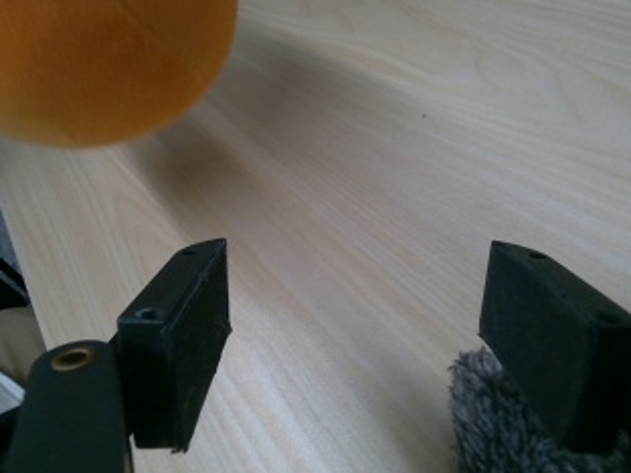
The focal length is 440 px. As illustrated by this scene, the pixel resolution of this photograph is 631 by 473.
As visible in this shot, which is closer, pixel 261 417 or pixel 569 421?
pixel 569 421

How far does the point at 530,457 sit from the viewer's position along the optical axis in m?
0.098

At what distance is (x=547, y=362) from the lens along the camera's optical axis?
77 mm

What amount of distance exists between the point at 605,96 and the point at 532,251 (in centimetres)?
12.4

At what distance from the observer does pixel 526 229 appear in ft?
0.517

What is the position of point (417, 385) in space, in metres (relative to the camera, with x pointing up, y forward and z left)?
(-0.048, 0.143, -0.033)

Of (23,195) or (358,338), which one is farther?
(23,195)

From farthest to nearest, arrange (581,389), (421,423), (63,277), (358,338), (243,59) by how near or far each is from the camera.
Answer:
(243,59), (63,277), (358,338), (421,423), (581,389)

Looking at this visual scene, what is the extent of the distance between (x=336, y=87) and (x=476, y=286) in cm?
13.4

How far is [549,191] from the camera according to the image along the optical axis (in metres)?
0.162

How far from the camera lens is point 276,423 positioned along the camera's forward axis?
0.153 meters

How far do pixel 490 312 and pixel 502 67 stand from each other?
14.7 centimetres

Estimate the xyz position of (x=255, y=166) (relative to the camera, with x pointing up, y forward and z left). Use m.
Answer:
(0.036, 0.225, 0.031)

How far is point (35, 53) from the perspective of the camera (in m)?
0.123

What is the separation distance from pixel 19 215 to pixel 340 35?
0.231 metres

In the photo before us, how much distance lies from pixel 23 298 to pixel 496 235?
528mm

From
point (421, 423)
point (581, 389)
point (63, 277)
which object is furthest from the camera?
point (63, 277)

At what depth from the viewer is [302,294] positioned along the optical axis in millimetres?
177

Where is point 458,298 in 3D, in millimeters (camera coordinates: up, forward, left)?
(-21, 154, -50)

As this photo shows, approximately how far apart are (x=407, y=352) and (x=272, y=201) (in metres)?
0.096

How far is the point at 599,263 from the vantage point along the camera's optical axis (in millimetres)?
143

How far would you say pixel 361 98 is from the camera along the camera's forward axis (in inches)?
8.79

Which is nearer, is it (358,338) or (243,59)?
(358,338)
